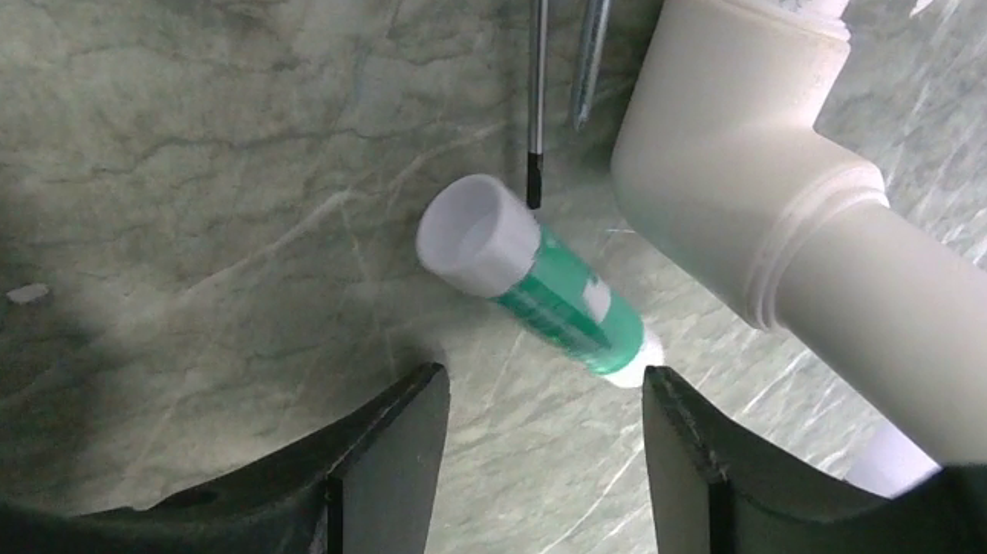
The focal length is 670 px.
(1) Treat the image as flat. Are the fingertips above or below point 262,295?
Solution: The fingertips appear below point 262,295 in the image.
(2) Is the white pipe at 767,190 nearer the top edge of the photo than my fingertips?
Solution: Yes.
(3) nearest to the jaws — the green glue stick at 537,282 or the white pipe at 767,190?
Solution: That's the green glue stick.
